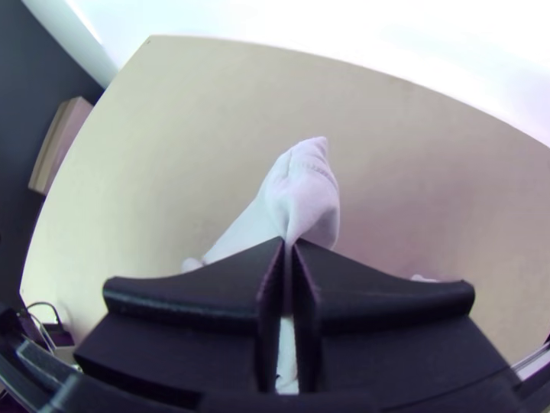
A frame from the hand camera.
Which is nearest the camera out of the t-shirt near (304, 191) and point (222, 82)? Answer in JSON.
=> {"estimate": "t-shirt near (304, 191)"}
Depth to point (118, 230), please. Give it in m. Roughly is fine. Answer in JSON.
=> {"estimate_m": 0.36}
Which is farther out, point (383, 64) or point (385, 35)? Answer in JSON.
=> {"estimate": "point (383, 64)"}
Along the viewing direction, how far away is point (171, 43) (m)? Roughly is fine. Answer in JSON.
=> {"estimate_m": 0.47}
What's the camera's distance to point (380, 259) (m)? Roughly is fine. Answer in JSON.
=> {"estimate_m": 0.28}
